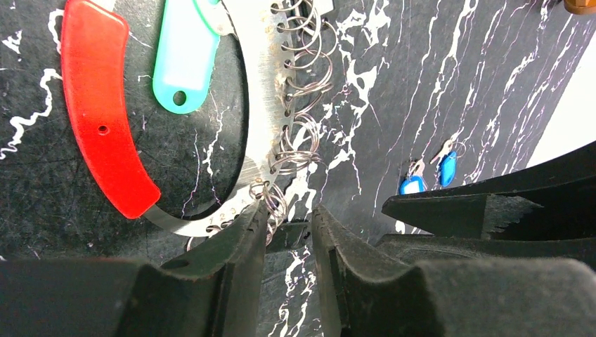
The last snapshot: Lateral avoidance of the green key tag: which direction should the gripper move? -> right
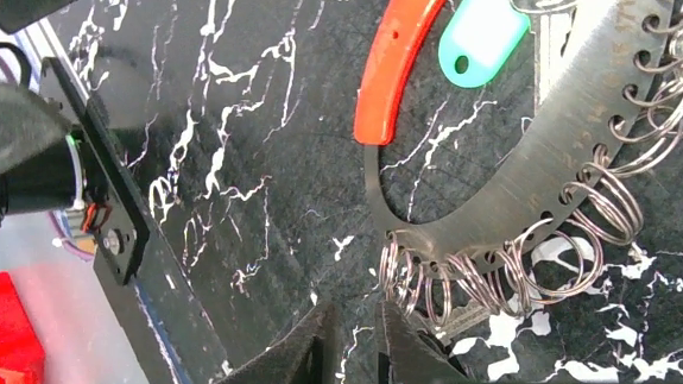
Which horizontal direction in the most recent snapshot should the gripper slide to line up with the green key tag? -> right
